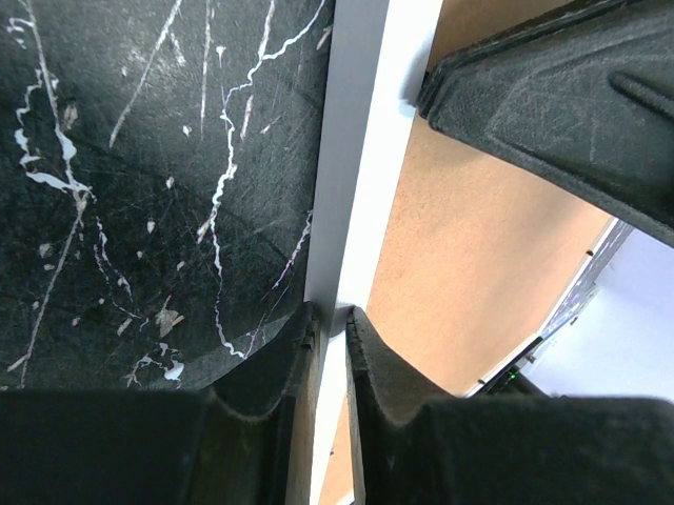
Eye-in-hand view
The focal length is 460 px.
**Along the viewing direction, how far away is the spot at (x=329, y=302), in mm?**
143 mm

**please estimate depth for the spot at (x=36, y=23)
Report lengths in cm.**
6.2 cm

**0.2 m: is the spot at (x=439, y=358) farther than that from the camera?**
yes

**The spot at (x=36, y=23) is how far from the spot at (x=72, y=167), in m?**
0.023 m

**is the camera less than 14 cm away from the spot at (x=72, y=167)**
yes

